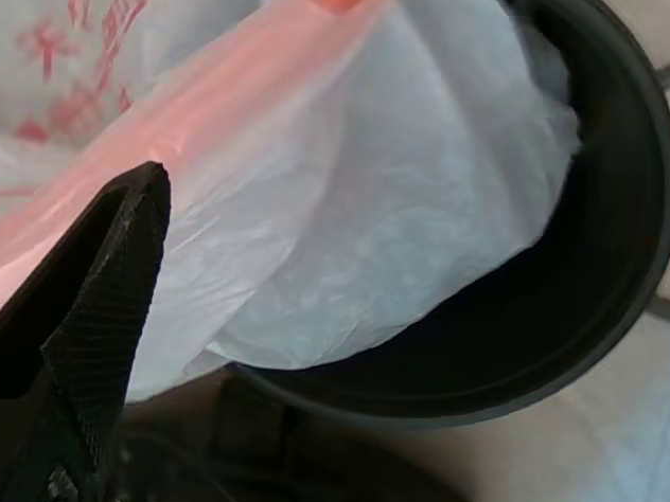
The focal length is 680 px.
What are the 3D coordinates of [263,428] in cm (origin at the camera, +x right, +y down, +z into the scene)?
(-5.7, 14.2, 56.4)

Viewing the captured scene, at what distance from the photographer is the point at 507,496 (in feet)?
2.31

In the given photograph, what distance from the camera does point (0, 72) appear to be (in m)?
0.54

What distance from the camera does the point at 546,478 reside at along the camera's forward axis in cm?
69.9

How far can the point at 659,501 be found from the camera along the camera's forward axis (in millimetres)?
701

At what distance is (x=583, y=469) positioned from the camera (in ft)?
2.31

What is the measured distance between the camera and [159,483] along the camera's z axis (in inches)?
20.30

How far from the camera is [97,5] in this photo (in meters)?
0.52

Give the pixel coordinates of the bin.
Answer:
[605,252]

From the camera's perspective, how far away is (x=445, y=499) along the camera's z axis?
0.68m

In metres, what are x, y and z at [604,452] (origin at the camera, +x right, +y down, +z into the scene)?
(0.279, 0.208, 0.703)
